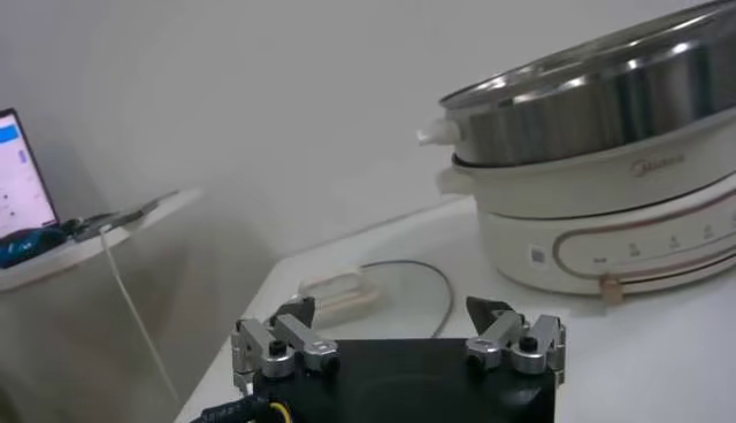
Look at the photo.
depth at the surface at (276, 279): 73.2 centimeters
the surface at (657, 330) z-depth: 30.2 centimeters
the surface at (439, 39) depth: 70.0 centimeters
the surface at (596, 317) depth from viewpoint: 33.8 centimeters
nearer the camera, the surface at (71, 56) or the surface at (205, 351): the surface at (71, 56)
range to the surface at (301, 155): 78.1 centimeters
